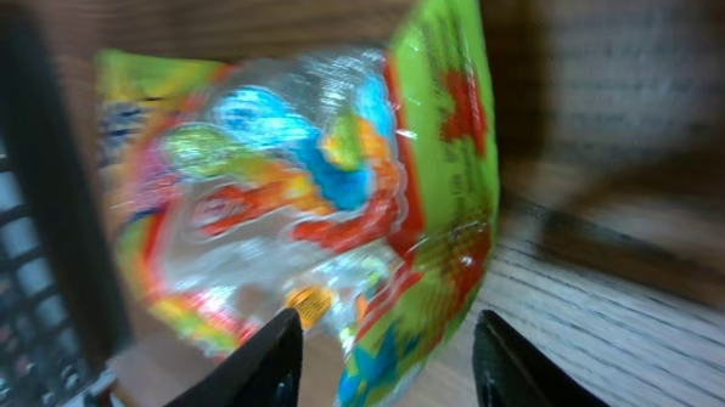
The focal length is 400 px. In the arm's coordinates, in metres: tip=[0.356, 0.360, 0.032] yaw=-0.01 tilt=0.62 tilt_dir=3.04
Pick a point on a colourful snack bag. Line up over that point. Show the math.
Colourful snack bag: pixel (301, 168)
Where the gripper would land: (394, 321)
Gap right in the picture: about -0.030 m
Gap up in the picture: about 0.034 m
Picture right, in the arm's axes = (cos(yaw), sin(yaw)) = (cos(-0.01), sin(-0.01)) = (1.000, -0.010)
Picture up, in the arm's axes = (-sin(yaw), cos(yaw)) = (0.010, 1.000)
Move = gap right * picture right + gap up * picture up = -0.030 * (1.000, -0.010) + 0.034 * (0.010, 1.000) = (-0.030, 0.034) m
New position = tip + move = (0.356, 0.360) + (-0.030, 0.034) = (0.326, 0.394) m
Length of the move = sqrt((-0.030)^2 + 0.034^2) = 0.045 m
Lined up to begin with (within 0.02 m)? 0.045 >= 0.02, so no
